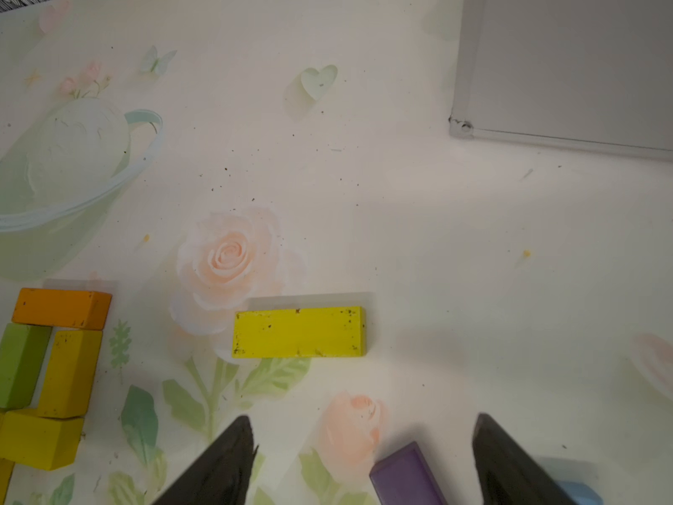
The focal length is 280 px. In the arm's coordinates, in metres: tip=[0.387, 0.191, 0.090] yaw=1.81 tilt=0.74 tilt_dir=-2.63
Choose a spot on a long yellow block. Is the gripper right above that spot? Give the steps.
Long yellow block: at (76, 346)
Where the gripper would land: (396, 385)
Error right in the image ~ -0.242 m
Error up in the image ~ 0.019 m
Image right, in the arm's axes = (cos(yaw), sin(yaw)) = (cos(1.81), sin(1.81)) = (-0.237, 0.972)
Image up, in the arm's axes = (-sin(yaw), cos(yaw)) = (-0.972, -0.237)
Move = error right * image right + error up * image up = -0.242 * (-0.237, 0.972) + 0.019 * (-0.972, -0.237) = (0.039, -0.240) m
Goal = tip + move = (0.387, 0.191) + (0.039, -0.240) = (0.426, -0.049) m
Length of the move = sqrt(0.039**2 + (-0.240)**2) = 0.243 m
Lined up (within 0.02 m)? 0.243 >= 0.02, so no
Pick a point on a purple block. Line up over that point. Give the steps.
Purple block: at (401, 476)
Where the gripper would land: (396, 385)
Error right in the image ~ 0.004 m
Error up in the image ~ -0.040 m
Image right, in the arm's axes = (cos(yaw), sin(yaw)) = (cos(1.81), sin(1.81)) = (-0.237, 0.972)
Image up, in the arm's axes = (-sin(yaw), cos(yaw)) = (-0.972, -0.237)
Move = error right * image right + error up * image up = 0.004 * (-0.237, 0.972) + (-0.040) * (-0.972, -0.237) = (0.038, 0.013) m
Goal = tip + move = (0.387, 0.191) + (0.038, 0.013) = (0.425, 0.204) m
Length of the move = sqrt(0.038**2 + 0.013**2) = 0.040 m
Lined up to begin with (within 0.02 m)? 0.040 >= 0.02, so no
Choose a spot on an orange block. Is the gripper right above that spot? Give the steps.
Orange block: at (45, 307)
Where the gripper would land: (396, 385)
Error right in the image ~ -0.286 m
Error up in the image ~ 0.047 m
Image right, in the arm's axes = (cos(yaw), sin(yaw)) = (cos(1.81), sin(1.81)) = (-0.237, 0.972)
Image up, in the arm's axes = (-sin(yaw), cos(yaw)) = (-0.972, -0.237)
Move = error right * image right + error up * image up = -0.286 * (-0.237, 0.972) + 0.047 * (-0.972, -0.237) = (0.022, -0.289) m
Goal = tip + move = (0.387, 0.191) + (0.022, -0.289) = (0.409, -0.098) m
Length of the move = sqrt(0.022**2 + (-0.289)**2) = 0.290 m
Lined up (within 0.02 m)? 0.290 >= 0.02, so no
